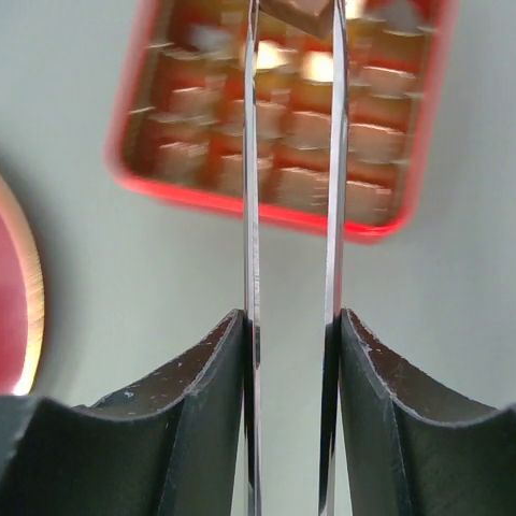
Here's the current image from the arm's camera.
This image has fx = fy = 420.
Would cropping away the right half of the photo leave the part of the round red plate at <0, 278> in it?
Yes.
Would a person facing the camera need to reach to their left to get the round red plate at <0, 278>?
No.
